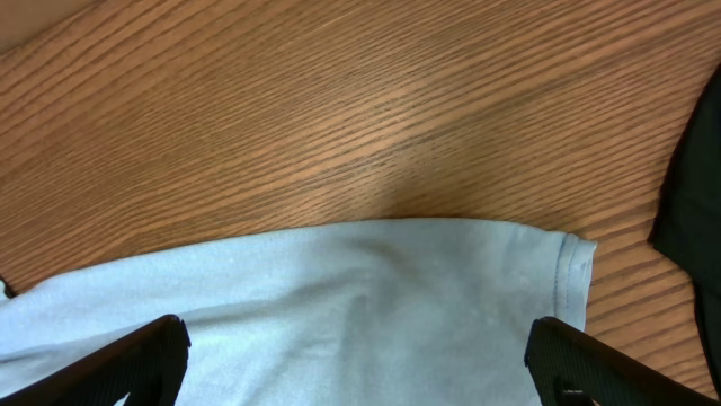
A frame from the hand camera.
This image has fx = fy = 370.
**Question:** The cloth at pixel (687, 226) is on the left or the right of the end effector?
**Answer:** Going by the photo, right.

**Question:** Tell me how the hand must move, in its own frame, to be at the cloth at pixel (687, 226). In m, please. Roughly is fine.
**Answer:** The fingertips will meet the cloth at pixel (687, 226) after a gripper-frame move of 0.18 metres to the right, 0.02 metres down and 0.10 metres forward.

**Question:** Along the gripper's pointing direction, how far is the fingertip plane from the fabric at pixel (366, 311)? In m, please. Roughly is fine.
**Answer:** Looks like 0.11 metres.

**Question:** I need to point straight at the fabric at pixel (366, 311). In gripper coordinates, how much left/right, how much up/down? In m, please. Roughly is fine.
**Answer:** Move the gripper 0.01 metres to the right and 0.08 metres down.

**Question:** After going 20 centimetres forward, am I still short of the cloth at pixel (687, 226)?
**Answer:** Nope

